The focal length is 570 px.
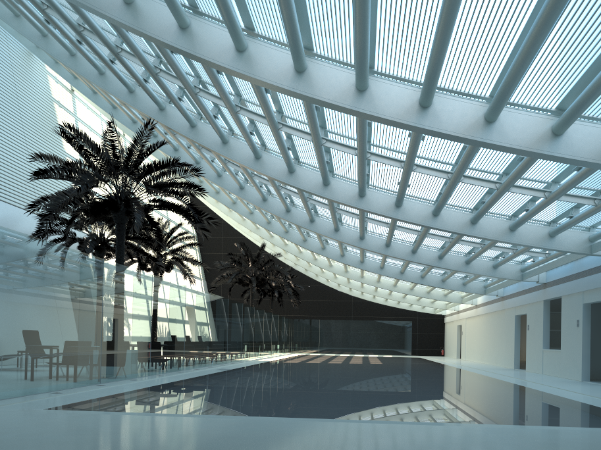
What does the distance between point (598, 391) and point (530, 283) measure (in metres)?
9.41

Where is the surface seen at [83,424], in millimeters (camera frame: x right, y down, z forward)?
(-2472, 2251, 6292)

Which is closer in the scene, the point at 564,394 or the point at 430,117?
the point at 430,117

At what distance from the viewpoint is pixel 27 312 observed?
31.0 ft

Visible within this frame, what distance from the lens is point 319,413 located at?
7.99m

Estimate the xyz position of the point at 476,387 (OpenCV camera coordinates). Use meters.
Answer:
(4.34, 3.94, 13.55)

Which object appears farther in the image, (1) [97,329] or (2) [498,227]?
(2) [498,227]

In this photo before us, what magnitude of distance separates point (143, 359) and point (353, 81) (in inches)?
352

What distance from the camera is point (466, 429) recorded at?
254 inches

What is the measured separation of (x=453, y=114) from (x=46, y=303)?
7.37m

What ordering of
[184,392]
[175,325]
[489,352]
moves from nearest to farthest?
1. [184,392]
2. [175,325]
3. [489,352]

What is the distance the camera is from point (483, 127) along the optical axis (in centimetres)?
859

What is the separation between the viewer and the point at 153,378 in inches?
542

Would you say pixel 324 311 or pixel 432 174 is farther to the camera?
pixel 324 311

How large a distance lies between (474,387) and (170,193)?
934 centimetres

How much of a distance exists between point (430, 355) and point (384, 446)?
40.1 m

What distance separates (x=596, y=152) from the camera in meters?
8.34

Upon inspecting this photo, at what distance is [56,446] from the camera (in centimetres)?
500

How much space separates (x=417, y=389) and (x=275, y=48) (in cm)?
777

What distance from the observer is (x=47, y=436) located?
216 inches

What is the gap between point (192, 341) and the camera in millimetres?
18324

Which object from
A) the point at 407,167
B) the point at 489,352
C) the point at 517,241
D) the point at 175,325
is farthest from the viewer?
the point at 489,352

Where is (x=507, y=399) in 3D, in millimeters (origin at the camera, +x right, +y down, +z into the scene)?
(4035, 3352, 10697)
